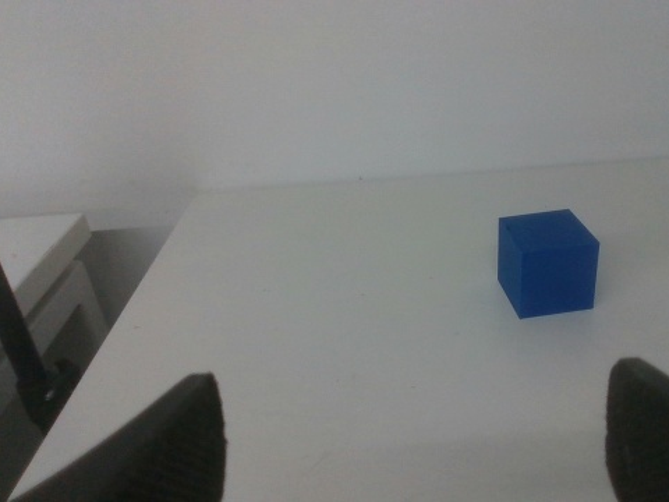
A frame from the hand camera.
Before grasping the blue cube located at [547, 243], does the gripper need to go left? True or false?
False
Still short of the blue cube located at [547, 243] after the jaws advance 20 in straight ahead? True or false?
False
